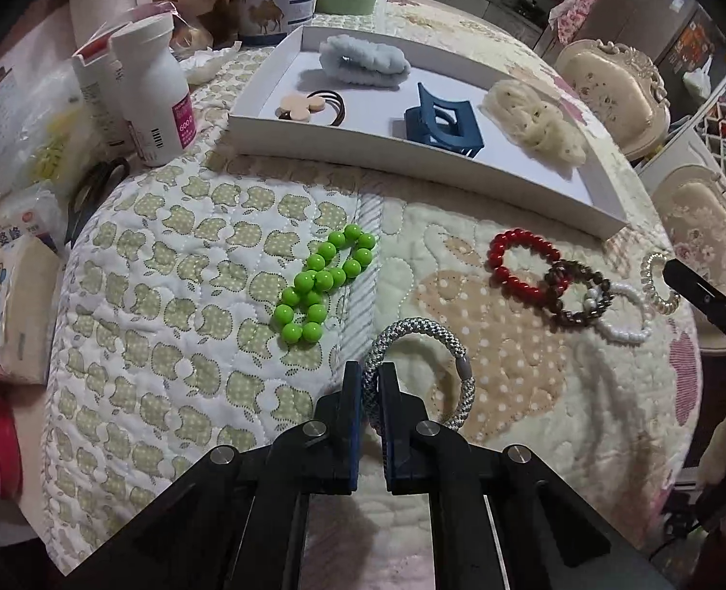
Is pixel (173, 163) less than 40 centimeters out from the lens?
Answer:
yes
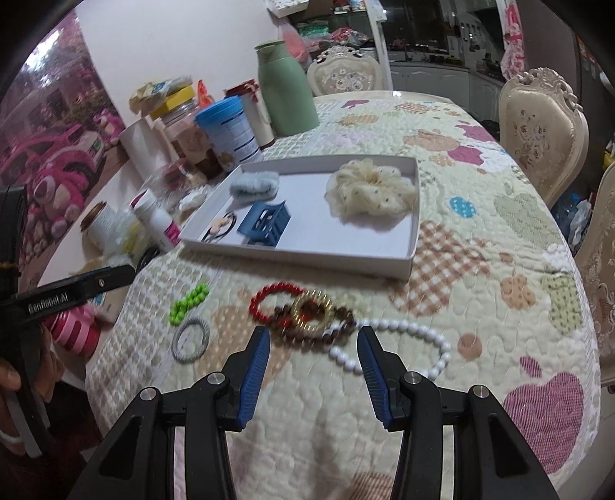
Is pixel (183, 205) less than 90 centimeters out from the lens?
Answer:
yes
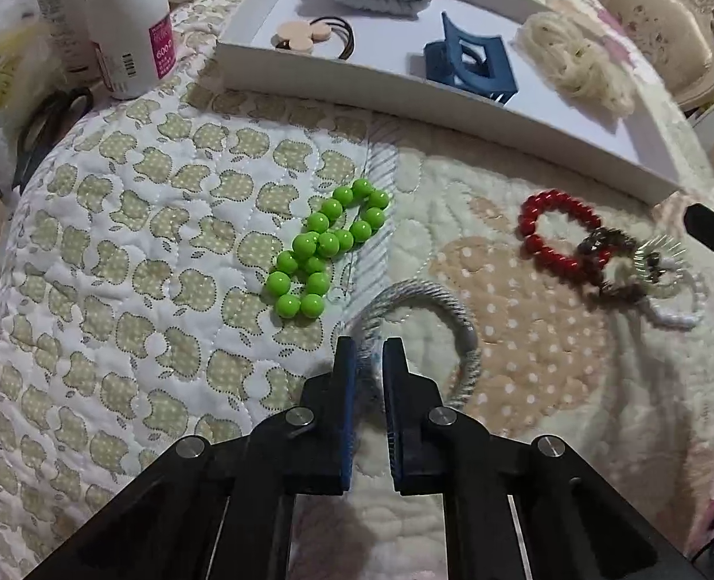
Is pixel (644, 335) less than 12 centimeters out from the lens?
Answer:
no
